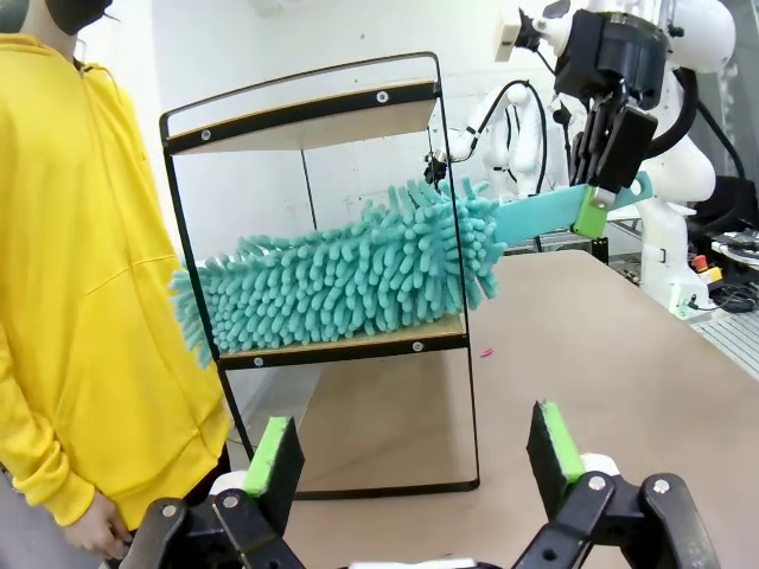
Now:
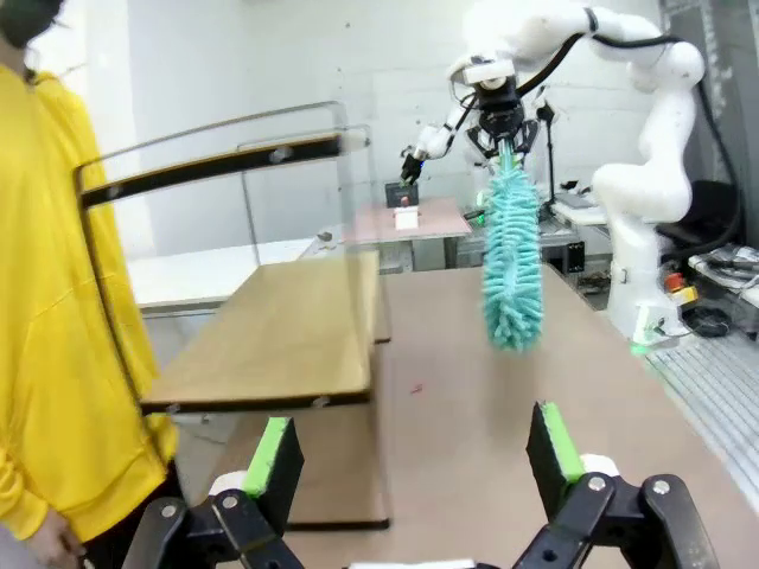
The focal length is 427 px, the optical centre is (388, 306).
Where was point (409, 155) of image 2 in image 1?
[434, 159]
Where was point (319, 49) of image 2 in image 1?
[334, 60]
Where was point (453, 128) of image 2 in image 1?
[476, 131]
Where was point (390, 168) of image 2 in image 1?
[409, 176]
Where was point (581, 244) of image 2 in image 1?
[605, 240]
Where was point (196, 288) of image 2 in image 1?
hidden
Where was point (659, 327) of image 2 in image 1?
[693, 303]
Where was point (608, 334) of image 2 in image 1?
[651, 306]
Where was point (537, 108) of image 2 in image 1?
[554, 111]
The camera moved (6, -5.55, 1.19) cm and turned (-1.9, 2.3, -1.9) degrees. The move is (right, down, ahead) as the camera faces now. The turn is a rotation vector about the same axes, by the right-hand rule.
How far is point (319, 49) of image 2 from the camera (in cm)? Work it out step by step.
In image 1: (334, 60)
Lens distortion: too large to triangulate
Depth ≈ 300.0 cm
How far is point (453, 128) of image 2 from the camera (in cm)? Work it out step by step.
In image 1: (476, 131)
Lens distortion: too large to triangulate
Depth ≈ 187.2 cm
